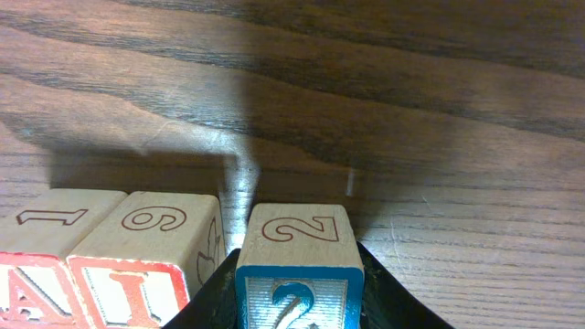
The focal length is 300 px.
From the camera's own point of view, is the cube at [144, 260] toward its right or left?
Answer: Left
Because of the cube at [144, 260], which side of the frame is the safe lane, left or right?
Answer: Right
